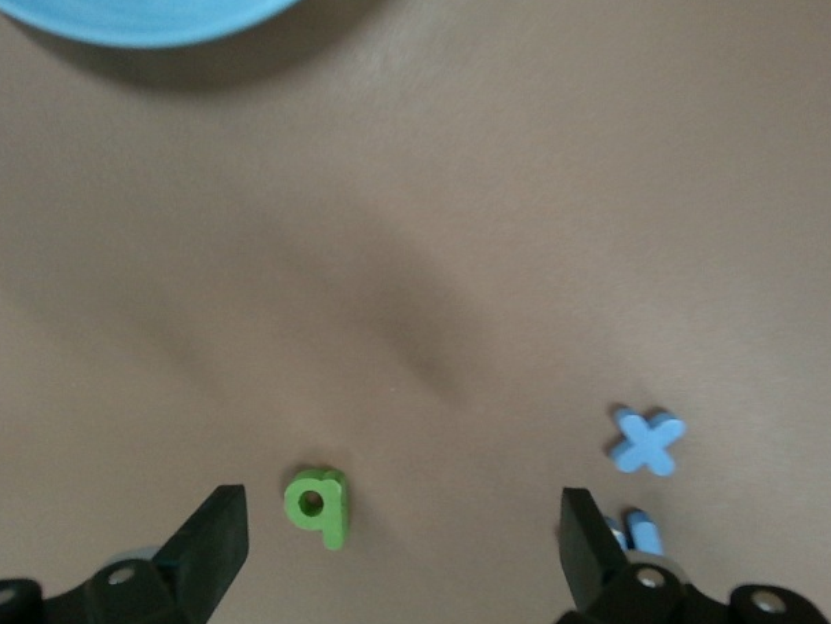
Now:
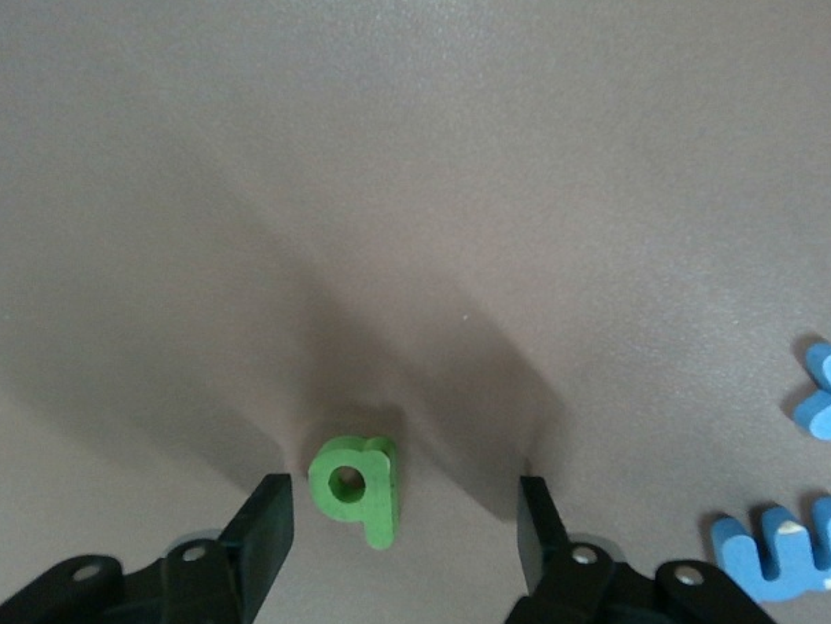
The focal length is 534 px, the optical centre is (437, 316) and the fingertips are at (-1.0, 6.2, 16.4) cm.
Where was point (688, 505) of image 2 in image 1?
[549, 518]
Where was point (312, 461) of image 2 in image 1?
[287, 487]
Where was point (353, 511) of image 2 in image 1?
[315, 523]
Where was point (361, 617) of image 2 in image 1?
[321, 604]
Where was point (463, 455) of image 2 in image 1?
[394, 483]
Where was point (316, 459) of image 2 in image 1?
[290, 486]
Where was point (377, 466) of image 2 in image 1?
[331, 490]
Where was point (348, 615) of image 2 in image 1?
[311, 602]
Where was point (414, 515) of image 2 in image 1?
[359, 525]
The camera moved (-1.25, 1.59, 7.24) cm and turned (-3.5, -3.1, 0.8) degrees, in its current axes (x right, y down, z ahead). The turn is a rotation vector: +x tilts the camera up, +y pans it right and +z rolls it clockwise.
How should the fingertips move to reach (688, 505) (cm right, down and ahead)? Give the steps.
In image 1: (549, 518)
Lens distortion: small
With the camera's turn undone = (549, 518) rotated by (3.5, 3.1, -0.8) degrees = (579, 482)
Parallax in x = 579 - 688 = -109 px
Pixels from centre = 579 - 437 = 142 px
Depth = (focal length × move right - pixels from centre × move ahead) / parallax = (534 × (-1.25) - 142 × 7.24) / (-109) = (-667.5 - 1028.08) / (-109) = -1695.58 / (-109) = 15.6 cm
Right of the camera = (x - centre x) × depth / focal length = (688 - 437) × 15.6 / 534 = 7.3 cm
Down from the camera = (y - centre y) × depth / focal length = (505 - 316) × 15.6 / 534 = 5.5 cm
From the fingertips = (right, down, depth) - fingertips = (7.3, 5.5, 15.6) - (-1.0, 6.2, 16.4) = (8.3, -0.7, -0.8) cm
Between the fingers? no
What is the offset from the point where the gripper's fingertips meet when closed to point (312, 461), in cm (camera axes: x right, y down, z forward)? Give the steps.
In image 1: (287, 487)
Lens distortion: small
With the camera's turn undone = (287, 487) rotated by (3.5, 3.1, -0.8) degrees = (322, 451)
Parallax in x = 322 - 312 = 10 px
Pixels from centre = 322 - 437 = -115 px
Depth = (focal length × move right - pixels from centre × move ahead) / parallax = (534 × (-1.25) - (-115) × 7.24) / 10 = (-667.5 - (-832.6)) / 10 = 165.1 / 10 = 16.5 cm
Right of the camera = (x - centre x) × depth / focal length = (312 - 437) × 16.5 / 534 = -3.9 cm
Down from the camera = (y - centre y) × depth / focal length = (461 - 316) × 16.5 / 534 = 4.5 cm
From the fingertips = (right, down, depth) - fingertips = (-3.9, 4.5, 16.5) - (-1.0, 6.2, 16.4) = (-2.9, -1.7, 0.1) cm
Between the fingers? maybe
